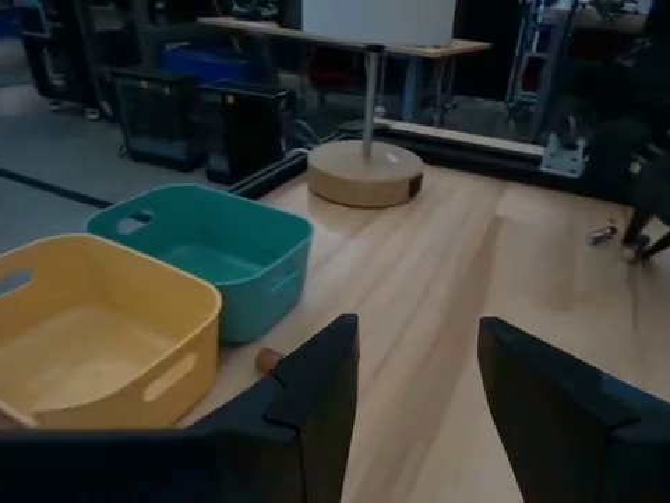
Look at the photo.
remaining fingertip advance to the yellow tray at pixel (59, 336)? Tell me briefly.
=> Looks like 17.1 centimetres.
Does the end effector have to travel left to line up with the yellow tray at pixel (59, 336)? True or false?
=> True
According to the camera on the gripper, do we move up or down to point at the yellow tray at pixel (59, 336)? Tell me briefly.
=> Shift down.
